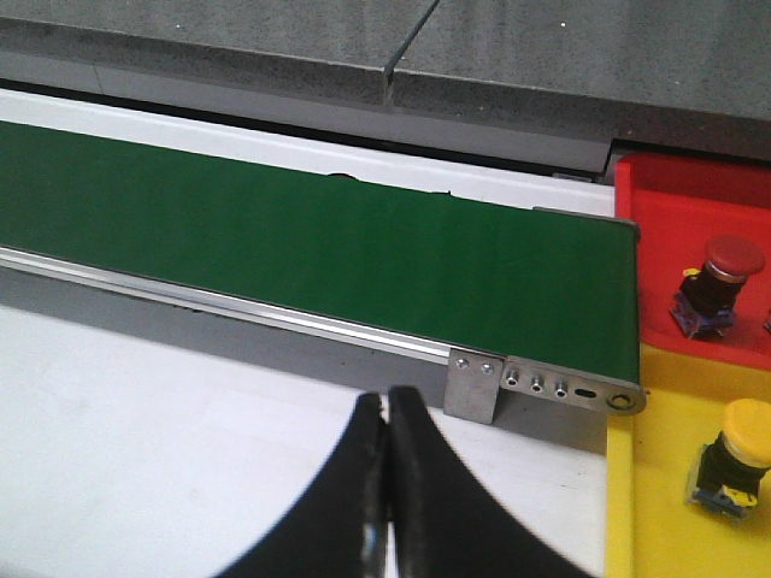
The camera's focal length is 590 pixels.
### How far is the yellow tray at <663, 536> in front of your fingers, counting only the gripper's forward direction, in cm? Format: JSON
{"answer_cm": 17.1}

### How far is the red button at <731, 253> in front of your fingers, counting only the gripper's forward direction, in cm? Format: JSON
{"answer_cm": 28.5}

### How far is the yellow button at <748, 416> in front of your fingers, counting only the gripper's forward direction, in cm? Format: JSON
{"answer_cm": 17.1}

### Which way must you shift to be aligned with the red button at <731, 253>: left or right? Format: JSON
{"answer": "right"}

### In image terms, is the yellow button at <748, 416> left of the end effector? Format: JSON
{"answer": false}

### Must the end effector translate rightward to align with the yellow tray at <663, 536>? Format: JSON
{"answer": true}

